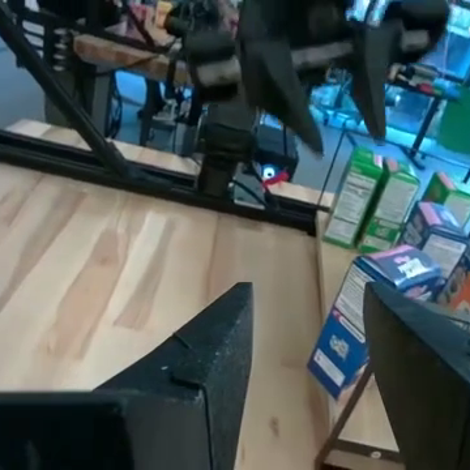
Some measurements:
What is the full left/right, up/down, forward/back move of the jaws toward the blue box @ (353, 327)? [m] Tell me briefly. 0.047m right, 0.129m down and 0.188m forward, gripper frame.
